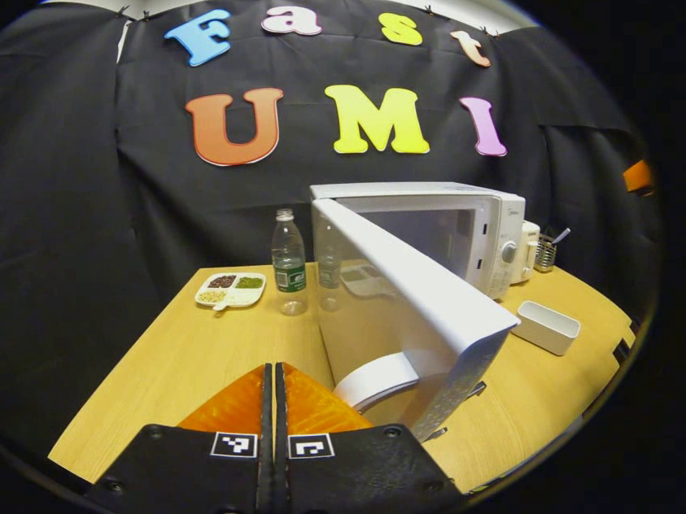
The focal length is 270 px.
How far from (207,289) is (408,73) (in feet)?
3.516

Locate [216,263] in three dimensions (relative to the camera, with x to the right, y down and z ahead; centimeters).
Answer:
(-39.8, 2.3, 74.9)

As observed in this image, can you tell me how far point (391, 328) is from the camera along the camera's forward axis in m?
0.144

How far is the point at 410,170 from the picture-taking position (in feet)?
2.785

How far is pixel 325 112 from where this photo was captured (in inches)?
28.39

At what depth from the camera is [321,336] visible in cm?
41.8

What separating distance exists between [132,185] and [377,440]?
2.857 feet

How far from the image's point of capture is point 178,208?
2.133ft

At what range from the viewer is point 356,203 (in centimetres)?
37.6

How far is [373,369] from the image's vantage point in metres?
0.121

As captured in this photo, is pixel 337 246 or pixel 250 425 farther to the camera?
pixel 337 246

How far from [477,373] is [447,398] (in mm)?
20

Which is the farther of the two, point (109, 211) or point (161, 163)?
point (161, 163)

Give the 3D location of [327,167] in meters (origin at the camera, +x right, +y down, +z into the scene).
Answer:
(-0.039, -0.318, 0.777)

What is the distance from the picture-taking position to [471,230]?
0.453m

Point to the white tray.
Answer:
(545, 327)

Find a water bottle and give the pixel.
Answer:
(289, 261)

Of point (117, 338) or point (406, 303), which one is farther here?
point (117, 338)

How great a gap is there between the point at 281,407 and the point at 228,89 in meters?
0.903
